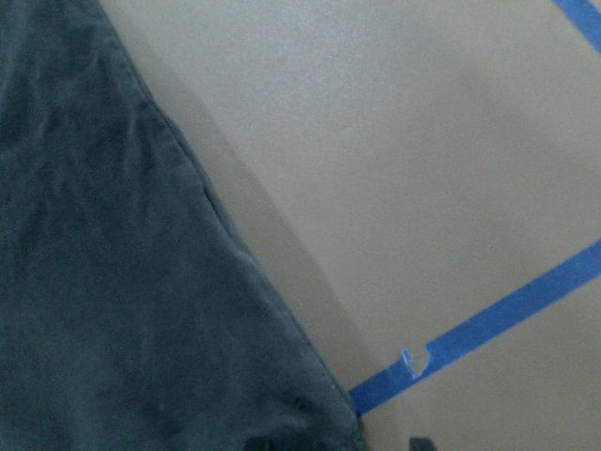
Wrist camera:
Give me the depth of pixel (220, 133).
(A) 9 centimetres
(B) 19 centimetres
(B)

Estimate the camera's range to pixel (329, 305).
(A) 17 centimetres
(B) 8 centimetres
(A)

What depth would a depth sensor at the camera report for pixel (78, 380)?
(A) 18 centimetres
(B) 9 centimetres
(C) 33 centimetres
(A)

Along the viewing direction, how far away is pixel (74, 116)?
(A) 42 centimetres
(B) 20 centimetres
(B)

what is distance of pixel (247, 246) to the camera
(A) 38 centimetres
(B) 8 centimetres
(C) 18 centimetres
(C)

